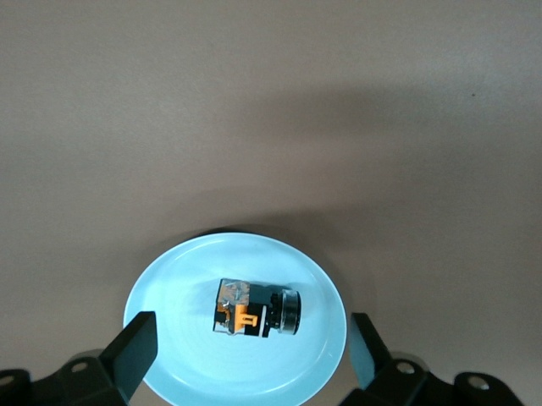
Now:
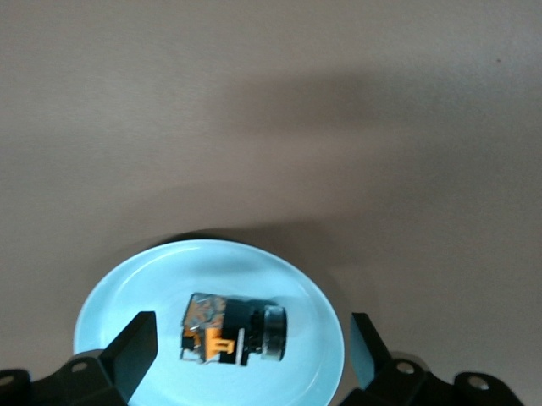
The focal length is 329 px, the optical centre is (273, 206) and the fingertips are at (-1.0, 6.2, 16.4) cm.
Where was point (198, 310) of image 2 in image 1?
[228, 291]
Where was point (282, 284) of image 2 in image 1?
[296, 272]
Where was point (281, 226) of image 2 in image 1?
[295, 220]
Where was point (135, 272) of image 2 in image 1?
[174, 261]
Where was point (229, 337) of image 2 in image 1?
[254, 313]
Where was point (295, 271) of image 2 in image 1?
[307, 261]
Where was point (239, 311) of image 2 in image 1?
[260, 293]
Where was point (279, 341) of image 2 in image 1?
[294, 317]
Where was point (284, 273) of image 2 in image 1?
[298, 263]
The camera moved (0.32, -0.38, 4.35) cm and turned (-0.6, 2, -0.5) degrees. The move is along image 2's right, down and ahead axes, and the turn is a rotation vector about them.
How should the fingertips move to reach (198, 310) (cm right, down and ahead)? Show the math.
In image 1: (228, 291)
Lens distortion: small
Corrected for the turn = (228, 291) rotated by (0.6, -2, 0.5) degrees = (216, 287)
Disparity in y = 287 − 310 = -23 px
Pixels from centre = 287 − 206 = 81 px
Depth = (focal length × move down − pixels from centre × move ahead) ÷ disparity = (329 × (-0.38) − 81 × 4.35) ÷ (-23) = (-125.02 − 352.35) ÷ (-23) = -477.37 ÷ (-23) = 20.8 cm
Right of the camera = (x − centre x) × depth ÷ focal length = (198 − 273) × 20.8 ÷ 329 = -4.7 cm
Down from the camera = (y − centre y) × depth ÷ focal length = (310 − 206) × 20.8 ÷ 329 = 6.6 cm
From the fingertips = (right, down, depth) − fingertips = (-4.7, 6.6, 20.8) − (-1.0, 6.2, 16.4) = (-3.7, 0.4, 4.4) cm
Between the fingers? no
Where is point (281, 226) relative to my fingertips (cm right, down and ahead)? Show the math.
In image 1: (295, 220)
Lens distortion: small
Corrected for the turn = (295, 220) rotated by (0.6, -2, 0.5) degrees = (283, 217)
Disparity in y = 217 − 226 = -9 px, too small to triangulate
Estimated depth ≈ 21.8 cm
Right of the camera = (x − centre x) × depth ÷ focal length = (281 − 273) × 21.8 ÷ 329 = 0.5 cm
Down from the camera = (y − centre y) × depth ÷ focal length = (226 − 206) × 21.8 ÷ 329 = 1.3 cm
From the fingertips = (right, down, depth) − fingertips = (0.5, 1.3, 21.8) − (-1.0, 6.2, 16.4) = (1.5, -4.9, 5.4) cm
Between the fingers? no
